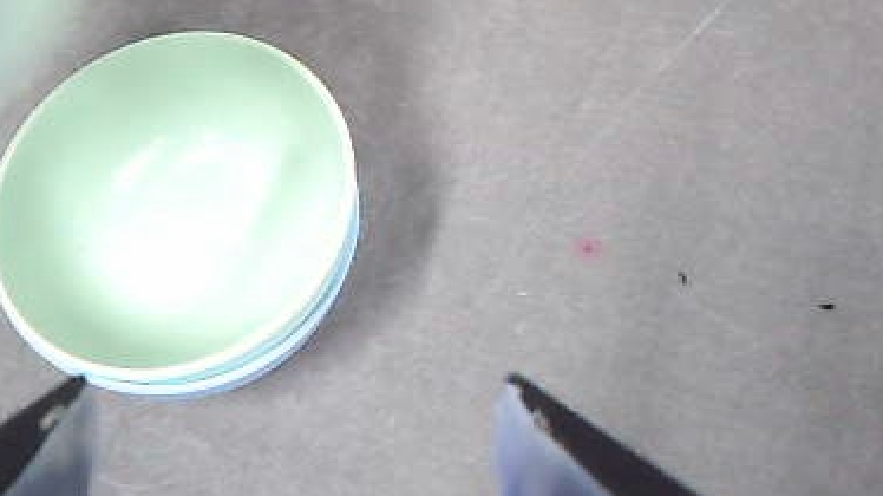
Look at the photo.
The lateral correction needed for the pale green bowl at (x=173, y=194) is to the left.
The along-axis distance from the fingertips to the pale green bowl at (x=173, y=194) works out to 29.3cm.
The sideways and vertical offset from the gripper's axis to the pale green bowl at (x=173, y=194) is 5.1cm left and 8.5cm down.
